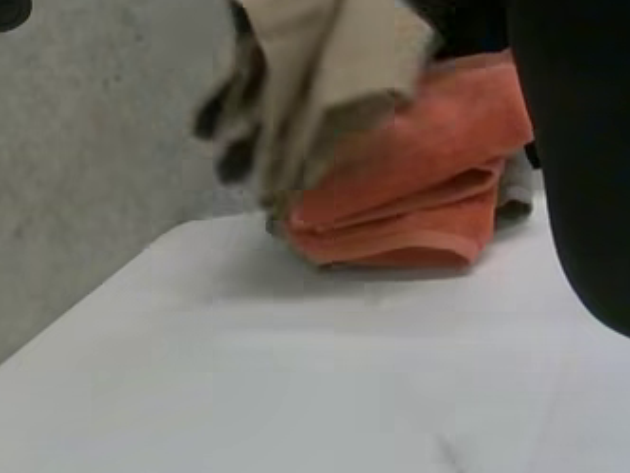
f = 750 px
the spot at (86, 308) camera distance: 801 mm
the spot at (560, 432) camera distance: 409 mm
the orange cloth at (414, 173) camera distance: 593 mm
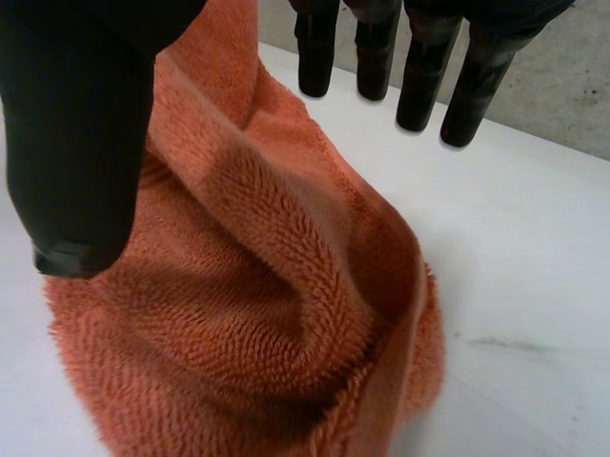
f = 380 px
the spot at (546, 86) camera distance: 539 mm
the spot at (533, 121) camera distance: 563 mm
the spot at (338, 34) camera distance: 700 mm
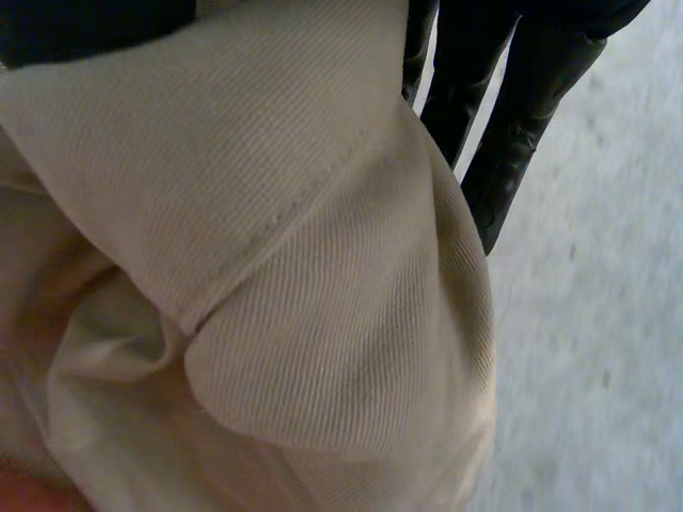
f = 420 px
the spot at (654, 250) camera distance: 449 mm
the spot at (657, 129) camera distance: 492 mm
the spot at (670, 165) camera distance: 476 mm
